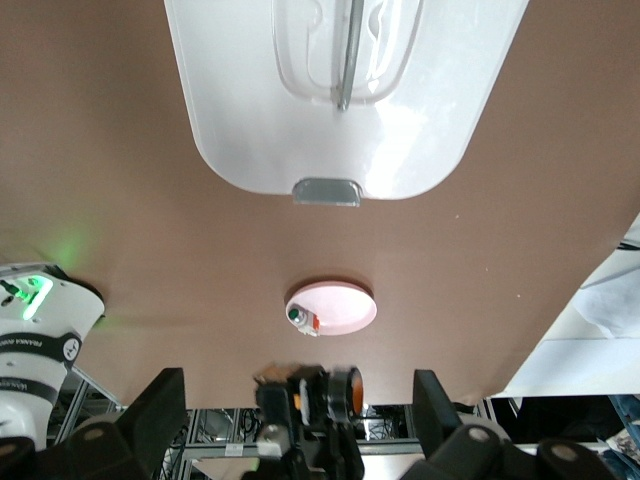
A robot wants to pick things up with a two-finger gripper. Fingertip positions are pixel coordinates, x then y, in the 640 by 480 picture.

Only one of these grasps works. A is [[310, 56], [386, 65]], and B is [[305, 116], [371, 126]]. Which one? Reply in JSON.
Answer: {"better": "A", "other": "misses"}

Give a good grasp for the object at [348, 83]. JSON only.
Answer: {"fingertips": [[325, 69], [367, 76]]}

